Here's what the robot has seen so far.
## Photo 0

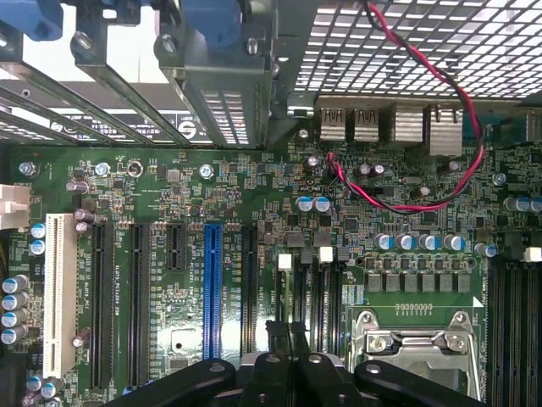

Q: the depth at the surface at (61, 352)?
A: 6.8 in.
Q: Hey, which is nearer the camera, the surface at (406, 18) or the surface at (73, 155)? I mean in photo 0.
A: The surface at (406, 18).
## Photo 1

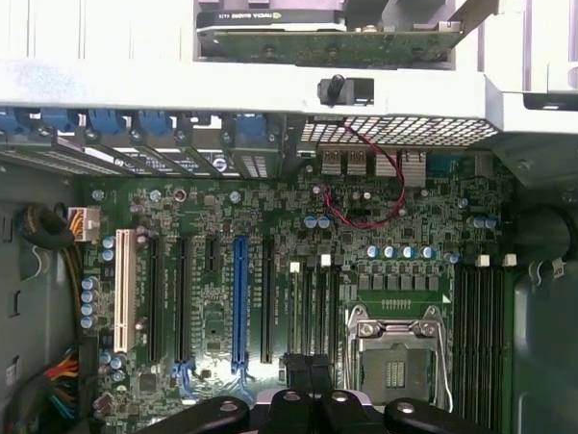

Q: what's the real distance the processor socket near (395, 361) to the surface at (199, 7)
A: 11.8 in.
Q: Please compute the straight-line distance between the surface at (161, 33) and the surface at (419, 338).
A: 12.1 in.
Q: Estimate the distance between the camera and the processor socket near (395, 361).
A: 11.0 in.
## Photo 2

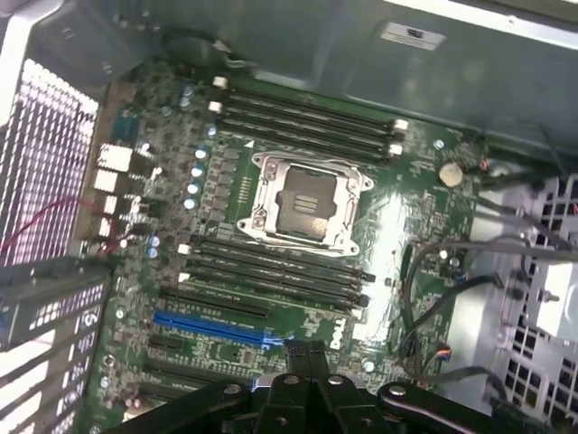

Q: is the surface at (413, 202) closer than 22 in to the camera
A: Yes.
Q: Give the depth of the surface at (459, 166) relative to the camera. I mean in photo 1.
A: 11.1 in.
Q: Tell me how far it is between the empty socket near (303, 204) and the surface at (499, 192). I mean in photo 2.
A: 7.2 in.
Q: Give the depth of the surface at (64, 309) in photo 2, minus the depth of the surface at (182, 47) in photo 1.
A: -2.7 in.
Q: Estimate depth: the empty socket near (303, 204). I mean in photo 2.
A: 11.6 in.
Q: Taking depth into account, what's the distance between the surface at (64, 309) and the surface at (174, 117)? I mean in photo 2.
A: 6.6 in.
